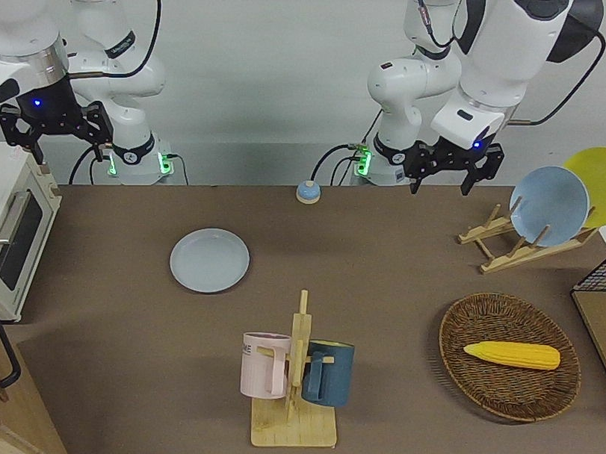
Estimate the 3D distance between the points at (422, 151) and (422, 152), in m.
0.002
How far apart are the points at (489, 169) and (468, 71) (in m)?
0.196
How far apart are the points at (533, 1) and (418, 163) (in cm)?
26.7
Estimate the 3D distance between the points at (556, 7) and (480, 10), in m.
0.096
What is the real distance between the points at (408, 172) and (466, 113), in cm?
15.2
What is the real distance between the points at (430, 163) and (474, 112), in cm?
14.8
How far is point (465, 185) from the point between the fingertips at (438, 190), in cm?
4.5
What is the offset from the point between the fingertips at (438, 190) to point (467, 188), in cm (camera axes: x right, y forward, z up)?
4.4, -1.9, 0.1
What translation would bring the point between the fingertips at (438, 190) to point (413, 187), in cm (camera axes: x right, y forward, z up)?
-5.0, -1.8, 0.3
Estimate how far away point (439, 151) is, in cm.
72.9
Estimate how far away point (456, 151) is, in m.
0.700
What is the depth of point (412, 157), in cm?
75.3
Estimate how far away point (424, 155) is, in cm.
73.4
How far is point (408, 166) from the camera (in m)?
0.774
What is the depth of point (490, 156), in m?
0.745
